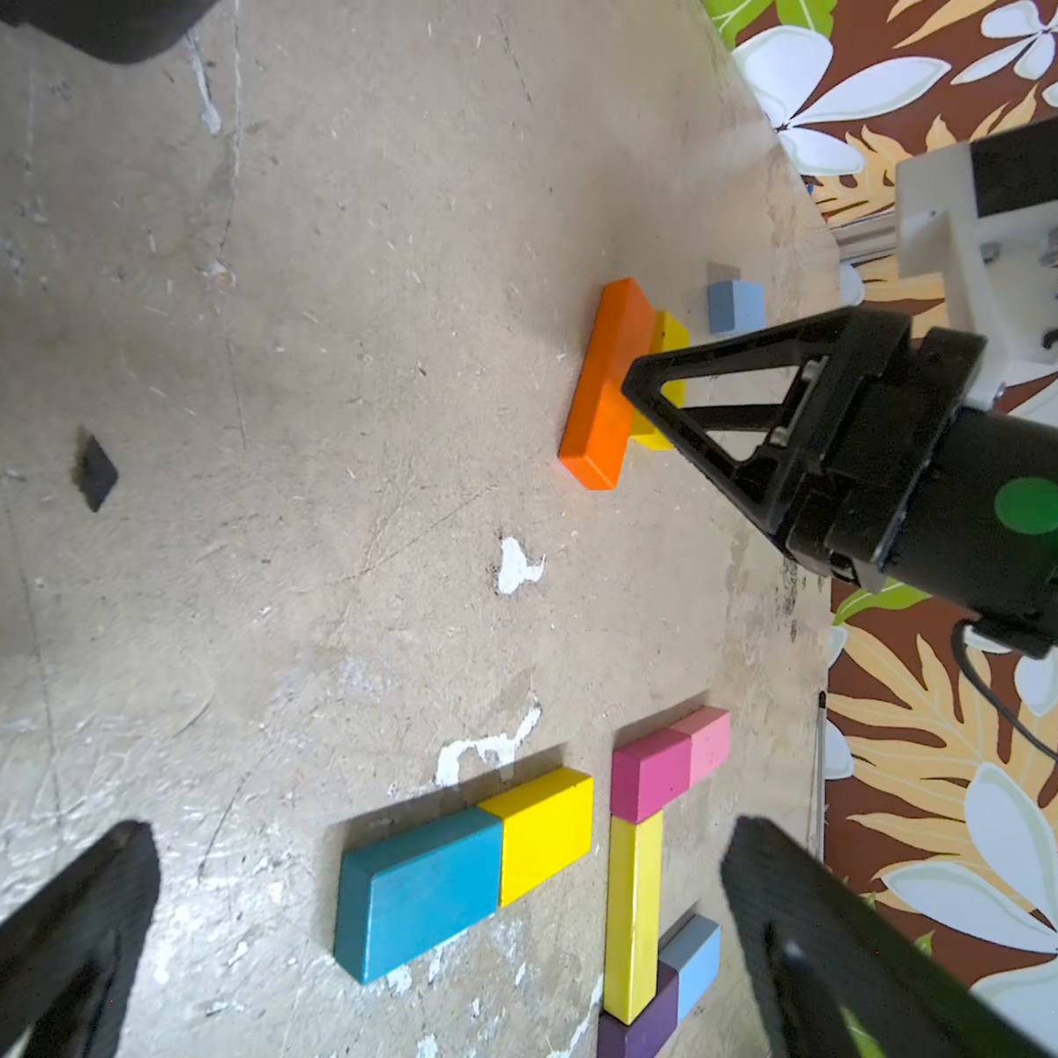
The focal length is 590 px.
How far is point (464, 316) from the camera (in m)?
0.212
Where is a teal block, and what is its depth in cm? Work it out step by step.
Location: (419, 883)
Opposite edges: (335, 930), (502, 840)
Size in the image = √((502 − 335)² + (930 − 840)²) = 190 px
Real size ≈ 6.1 cm
Depth = focal length × real size / size in the image = 590 × 6.1 / 190 = 18.9 cm
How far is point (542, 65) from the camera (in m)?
0.245
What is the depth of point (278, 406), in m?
0.160
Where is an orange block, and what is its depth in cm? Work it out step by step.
Location: (601, 413)
Opposite edges: (584, 484), (636, 283)
Size in the image = √((636 − 584)² + (484 − 283)²) = 208 px
Real size ≈ 9.3 cm
Depth = focal length × real size / size in the image = 590 × 9.3 / 208 = 26.4 cm
